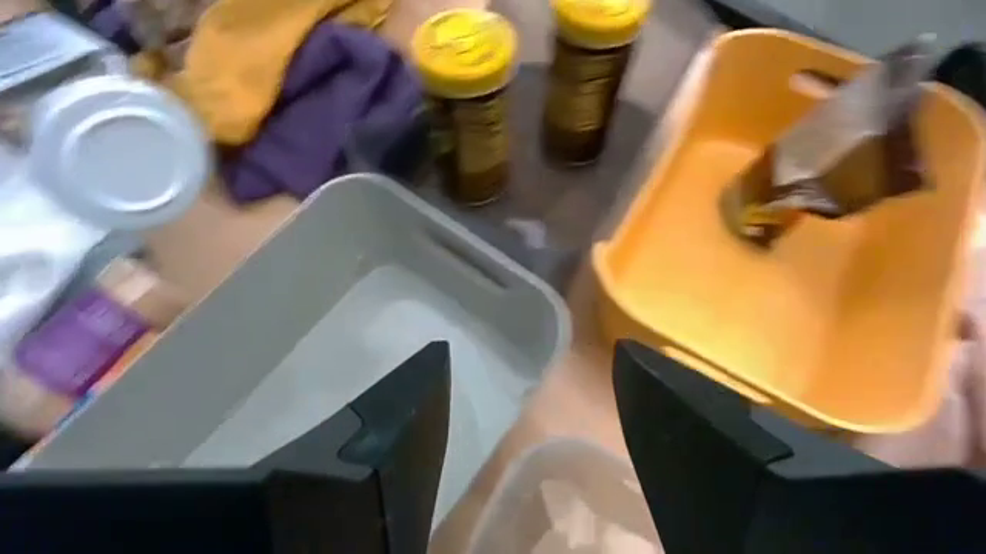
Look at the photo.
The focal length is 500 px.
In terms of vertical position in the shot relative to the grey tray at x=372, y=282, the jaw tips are further down.
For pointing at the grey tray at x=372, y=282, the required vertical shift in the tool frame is down.
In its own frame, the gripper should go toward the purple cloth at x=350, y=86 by 10 cm left and 6 cm up.
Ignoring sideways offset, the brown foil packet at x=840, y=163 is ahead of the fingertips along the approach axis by 15 cm.
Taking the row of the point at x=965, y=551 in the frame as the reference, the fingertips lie above it.
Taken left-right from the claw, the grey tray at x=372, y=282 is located 8 cm left.
